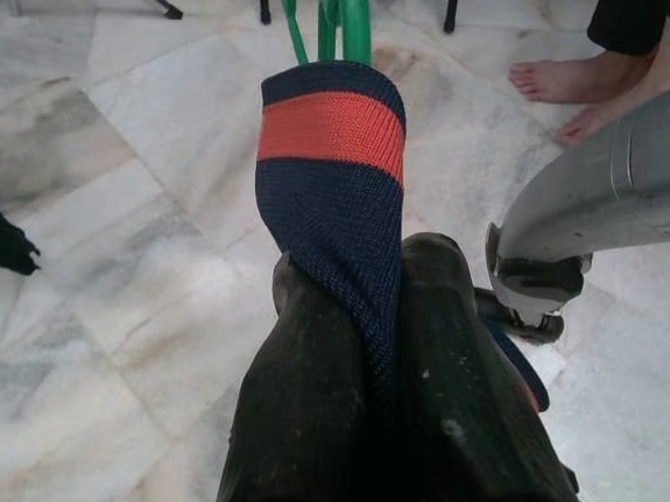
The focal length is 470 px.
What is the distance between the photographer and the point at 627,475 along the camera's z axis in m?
0.707

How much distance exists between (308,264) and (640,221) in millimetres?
323

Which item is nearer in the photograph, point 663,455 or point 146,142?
point 663,455

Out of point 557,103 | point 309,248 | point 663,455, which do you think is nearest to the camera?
point 309,248

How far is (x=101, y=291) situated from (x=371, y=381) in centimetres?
92.0

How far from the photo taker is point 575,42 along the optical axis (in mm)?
968

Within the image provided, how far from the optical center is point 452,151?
2.980 feet

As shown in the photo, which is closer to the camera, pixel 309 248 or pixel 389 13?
pixel 309 248

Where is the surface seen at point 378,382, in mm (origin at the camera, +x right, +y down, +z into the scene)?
(6, 18, 62)

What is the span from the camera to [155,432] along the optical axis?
77.8cm

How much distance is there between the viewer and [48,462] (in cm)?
77.5

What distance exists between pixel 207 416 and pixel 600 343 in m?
0.665

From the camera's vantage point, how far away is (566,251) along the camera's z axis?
39.5cm

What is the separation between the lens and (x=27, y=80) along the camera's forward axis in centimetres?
103.8

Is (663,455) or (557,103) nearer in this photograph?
(663,455)

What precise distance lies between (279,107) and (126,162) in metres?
0.973

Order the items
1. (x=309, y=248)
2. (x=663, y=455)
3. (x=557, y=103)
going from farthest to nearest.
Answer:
(x=557, y=103), (x=663, y=455), (x=309, y=248)

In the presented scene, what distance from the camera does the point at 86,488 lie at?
2.485 feet

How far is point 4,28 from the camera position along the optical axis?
1.094 m

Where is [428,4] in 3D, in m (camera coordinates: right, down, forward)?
(0.205, -0.547, 1.022)

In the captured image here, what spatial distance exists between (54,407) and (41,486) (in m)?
0.125

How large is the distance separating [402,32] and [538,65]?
0.958ft

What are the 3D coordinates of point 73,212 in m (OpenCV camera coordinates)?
(-0.529, -0.077, 0.923)
